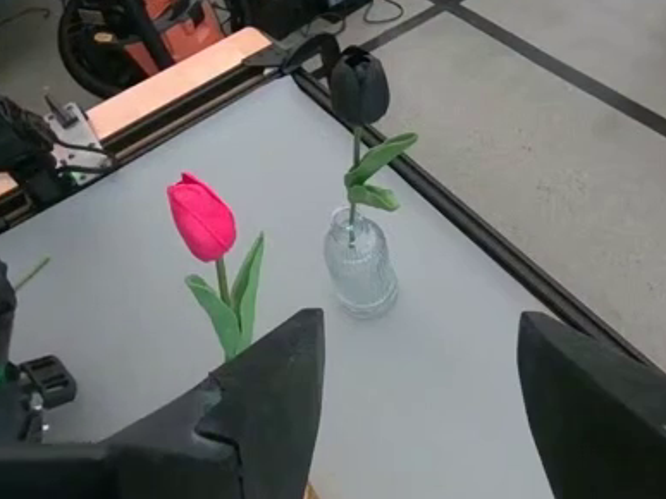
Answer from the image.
to line up with the gripper, the red tulip near (200, 210) should go in the frame to the right.
Direction to move the gripper sideways, away from the long leaf near (245, 288): right.
Toward the red tulip near (200, 210), the long leaf near (245, 288) must move in the image in this vertical direction: up.
